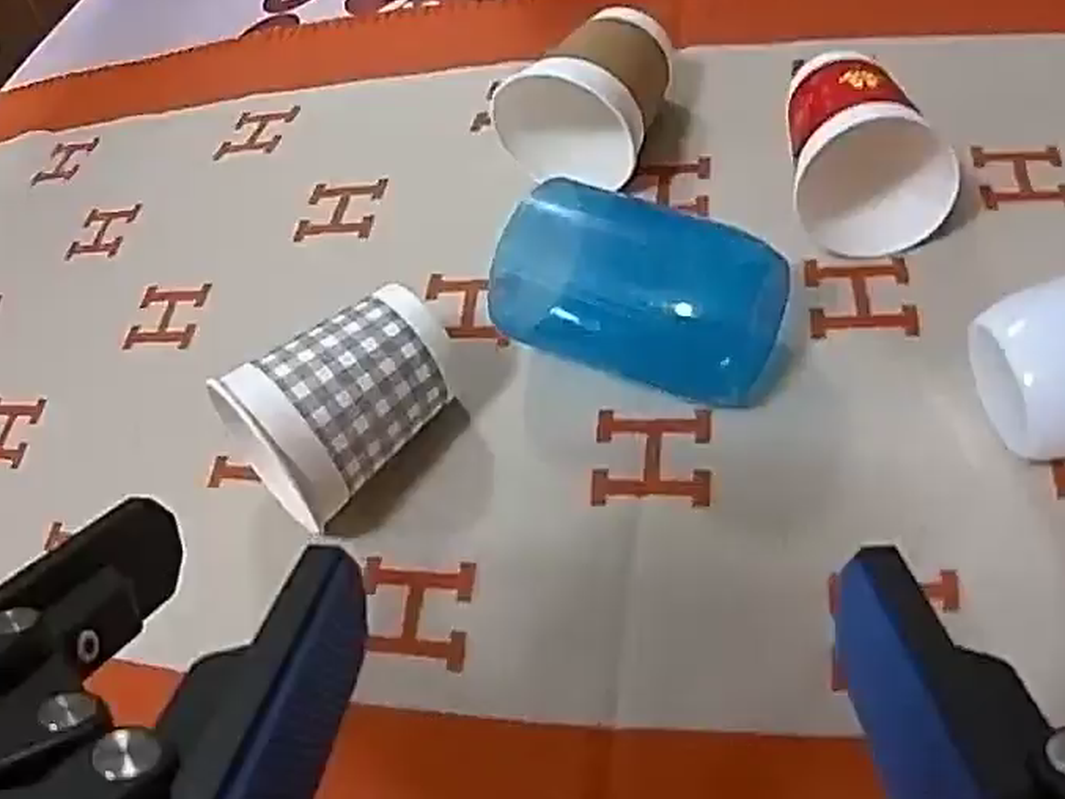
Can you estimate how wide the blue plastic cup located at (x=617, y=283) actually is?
6.7 centimeters

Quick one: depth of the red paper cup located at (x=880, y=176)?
39.3 centimeters

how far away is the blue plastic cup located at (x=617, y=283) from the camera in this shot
36.2 centimeters

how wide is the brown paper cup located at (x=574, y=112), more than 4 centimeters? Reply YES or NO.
YES

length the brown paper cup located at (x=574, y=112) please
9.4 centimeters

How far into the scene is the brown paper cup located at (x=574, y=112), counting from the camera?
44.6 centimeters

